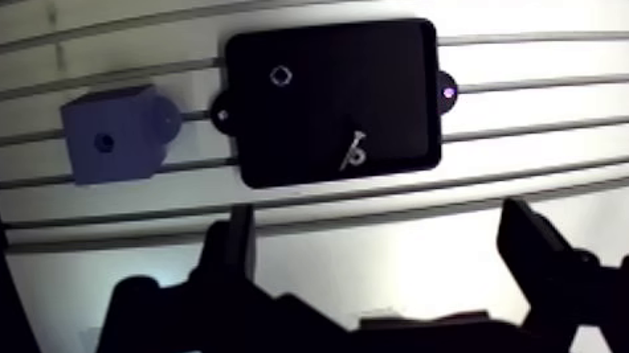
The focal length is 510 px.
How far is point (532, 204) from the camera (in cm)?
51.7
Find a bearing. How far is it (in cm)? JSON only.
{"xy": [282, 76], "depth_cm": 47.4}
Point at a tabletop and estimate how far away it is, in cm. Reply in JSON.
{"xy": [551, 20], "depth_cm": 47.2}
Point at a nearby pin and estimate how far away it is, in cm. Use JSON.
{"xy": [354, 150], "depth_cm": 49.5}
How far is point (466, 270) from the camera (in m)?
0.543
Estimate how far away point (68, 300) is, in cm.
53.8
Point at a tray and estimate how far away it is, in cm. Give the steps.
Location: (393, 46)
Endpoints: (209, 114), (441, 91)
Apparent size = √((441 − 209)² + (114 − 91)²) = 233 px
Real size ≈ 22.5 cm
Depth = focal length × real size / apparent size = 510 × 22.5 / 233 = 49.2 cm
